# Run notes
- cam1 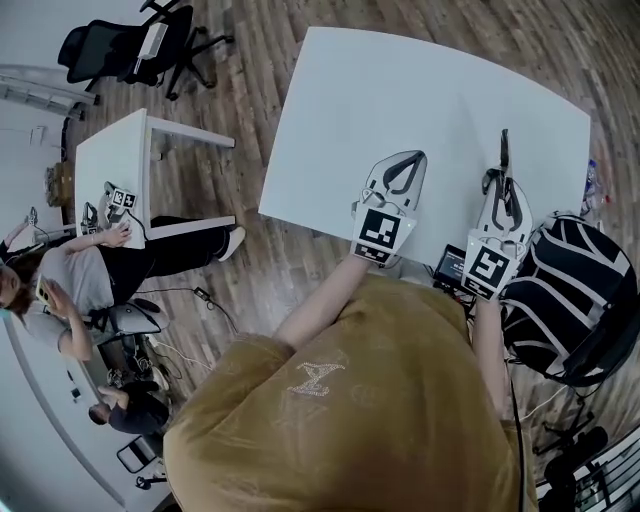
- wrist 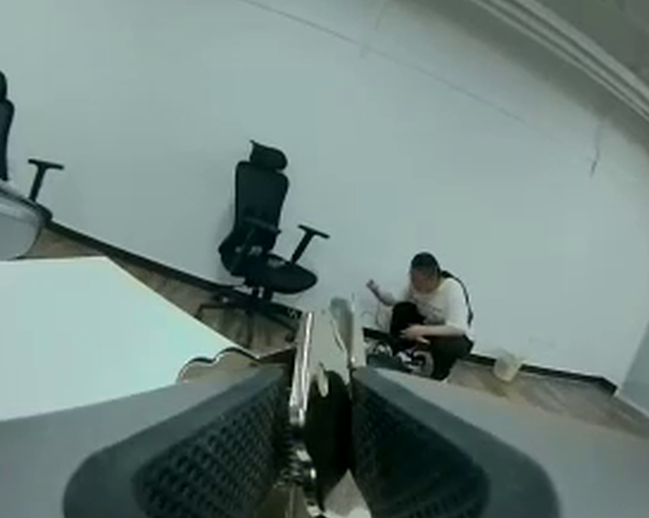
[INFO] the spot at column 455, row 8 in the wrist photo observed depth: 2.29 meters
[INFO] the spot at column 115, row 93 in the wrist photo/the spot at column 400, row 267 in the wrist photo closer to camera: the spot at column 115, row 93 in the wrist photo
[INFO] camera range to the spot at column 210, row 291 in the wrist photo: 2.63 meters
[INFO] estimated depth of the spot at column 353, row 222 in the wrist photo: 2.65 meters
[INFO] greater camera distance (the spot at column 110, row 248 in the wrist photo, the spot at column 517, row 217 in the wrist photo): the spot at column 517, row 217 in the wrist photo
